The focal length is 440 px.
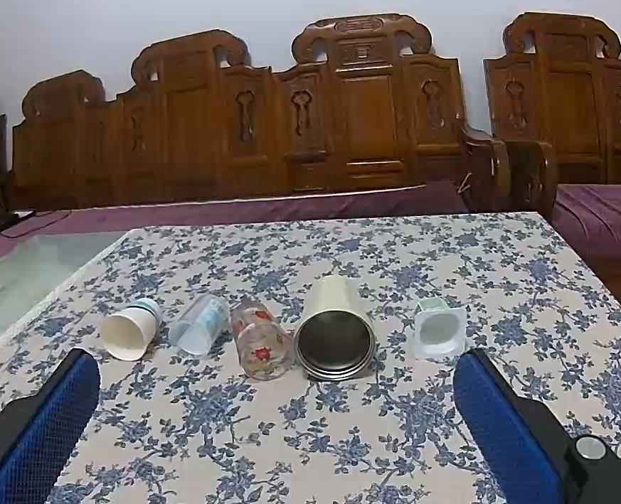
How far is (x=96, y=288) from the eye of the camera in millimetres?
759

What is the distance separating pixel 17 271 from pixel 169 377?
644 millimetres

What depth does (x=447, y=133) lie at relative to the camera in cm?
149.2

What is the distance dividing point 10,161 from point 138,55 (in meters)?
0.981

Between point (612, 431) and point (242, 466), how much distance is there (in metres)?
0.372

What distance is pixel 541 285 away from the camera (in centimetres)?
62.1

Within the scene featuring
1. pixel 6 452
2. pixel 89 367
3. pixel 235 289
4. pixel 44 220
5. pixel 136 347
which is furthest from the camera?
pixel 44 220

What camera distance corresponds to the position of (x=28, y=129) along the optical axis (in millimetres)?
1796

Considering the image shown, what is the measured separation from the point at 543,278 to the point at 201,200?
136.5 centimetres

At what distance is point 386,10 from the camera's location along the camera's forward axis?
4.719 feet

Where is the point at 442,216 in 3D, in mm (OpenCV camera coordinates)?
(290, -76, 931)

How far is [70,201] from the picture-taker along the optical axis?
1.817 m

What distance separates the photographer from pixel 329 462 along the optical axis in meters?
0.376

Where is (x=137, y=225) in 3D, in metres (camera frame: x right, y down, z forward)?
(-0.601, -0.089, 1.443)

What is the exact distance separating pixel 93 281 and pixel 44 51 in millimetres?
1631

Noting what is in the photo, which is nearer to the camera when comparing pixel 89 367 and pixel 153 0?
pixel 89 367

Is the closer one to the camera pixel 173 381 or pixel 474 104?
pixel 173 381

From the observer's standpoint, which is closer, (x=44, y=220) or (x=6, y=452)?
(x=6, y=452)

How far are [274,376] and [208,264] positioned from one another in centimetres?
37.5

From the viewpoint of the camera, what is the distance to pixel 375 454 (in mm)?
380

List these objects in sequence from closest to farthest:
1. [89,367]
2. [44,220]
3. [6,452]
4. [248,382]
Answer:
[6,452] < [89,367] < [248,382] < [44,220]

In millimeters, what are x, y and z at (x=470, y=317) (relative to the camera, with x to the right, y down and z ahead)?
(221, 91, 573)

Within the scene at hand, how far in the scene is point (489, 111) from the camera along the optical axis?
4.824 feet
